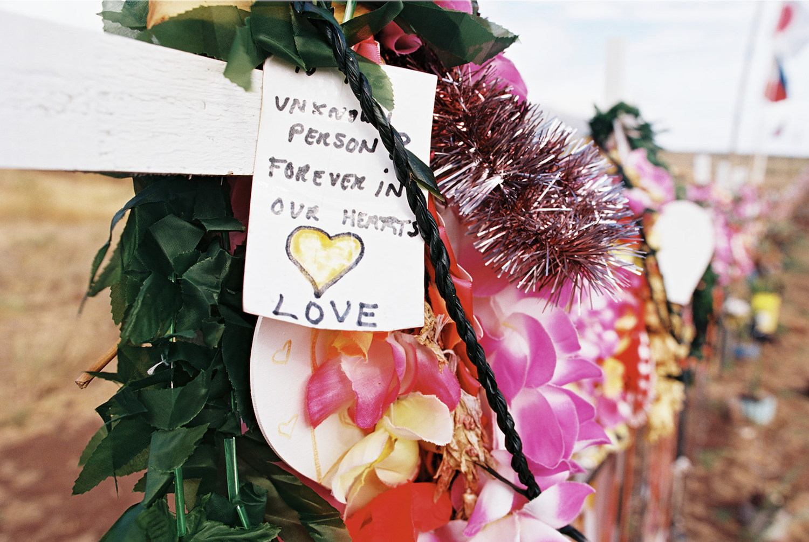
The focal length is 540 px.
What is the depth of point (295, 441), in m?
0.253
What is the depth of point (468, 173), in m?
0.285
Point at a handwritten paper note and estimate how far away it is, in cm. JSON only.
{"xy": [333, 205], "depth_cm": 24.0}
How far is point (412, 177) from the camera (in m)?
0.239
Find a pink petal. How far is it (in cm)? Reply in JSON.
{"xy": [521, 355], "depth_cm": 30.6}
